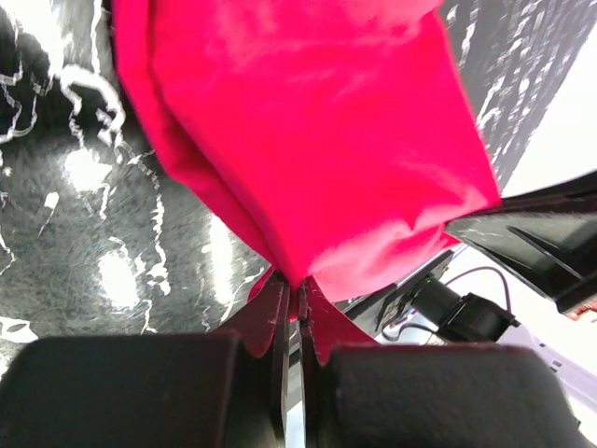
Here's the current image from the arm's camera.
The distance from the camera to the surface at 523,230 is 21 cm.
The distance from the camera to the surface at 548,58 is 46 cm.
The distance from the camera to the surface at 580,403 is 42 cm.
The distance from the camera to the surface at 207,76 is 15 cm.
The distance from the camera to the surface at 411,299 is 59 cm.
The distance from the camera to the surface at 287,58 is 17 cm.
The estimated depth of the surface at 569,372 from the camera is 44 cm.
